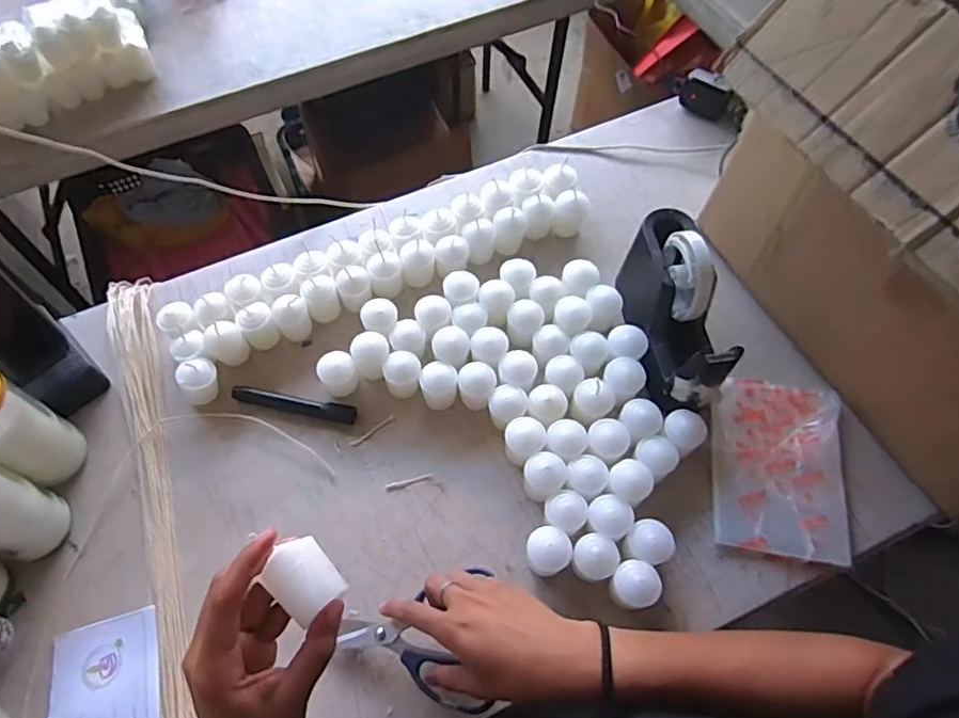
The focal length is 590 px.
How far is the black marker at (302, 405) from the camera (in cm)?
61.8
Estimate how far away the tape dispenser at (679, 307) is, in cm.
58.3
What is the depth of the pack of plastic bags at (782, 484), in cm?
57.0
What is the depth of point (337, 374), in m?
0.611
